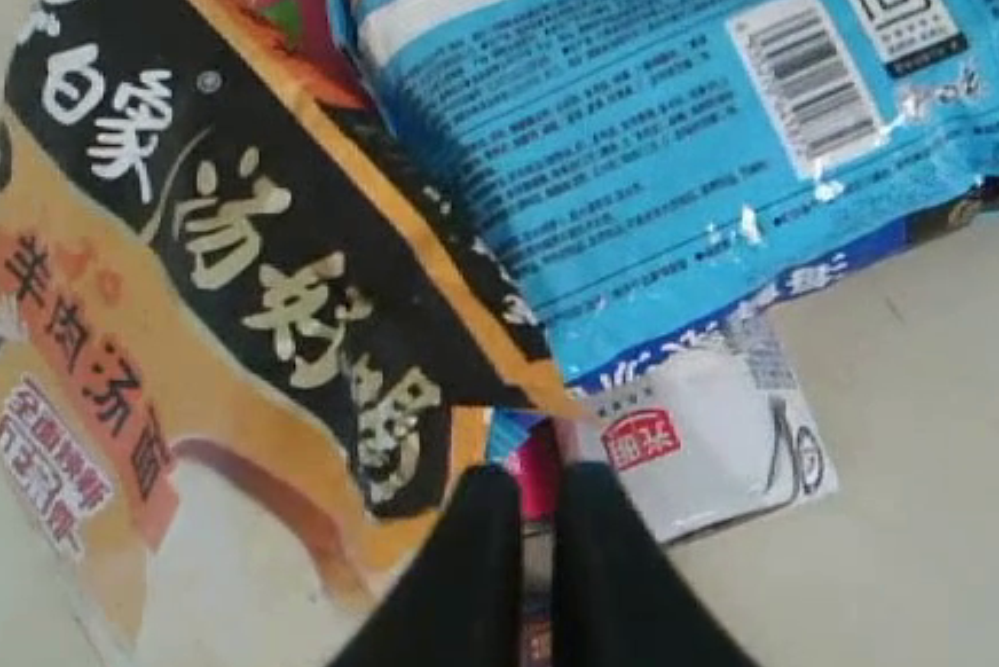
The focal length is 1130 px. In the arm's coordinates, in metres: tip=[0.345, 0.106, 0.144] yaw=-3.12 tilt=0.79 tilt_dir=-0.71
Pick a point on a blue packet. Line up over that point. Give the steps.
Blue packet: at (782, 3)
Going straight down, the gripper lands at: (951, 479)
Gap right in the picture: about -0.010 m
Gap up in the picture: about 0.088 m
Picture right, in the arm's axes = (cos(yaw), sin(yaw)) = (cos(-3.12), sin(-3.12)) = (-1.000, -0.022)
Picture up, in the arm's axes = (-sin(yaw), cos(yaw)) = (0.022, -1.000)
Move = gap right * picture right + gap up * picture up = -0.010 * (-1.000, -0.022) + 0.088 * (0.022, -1.000) = (0.012, -0.088) m
New position = tip + move = (0.345, 0.106) + (0.012, -0.088) = (0.357, 0.018) m
Length of the move = sqrt(0.012^2 + (-0.088)^2) = 0.089 m
Already lined up (within 0.02 m)? 0.089 >= 0.02, so no
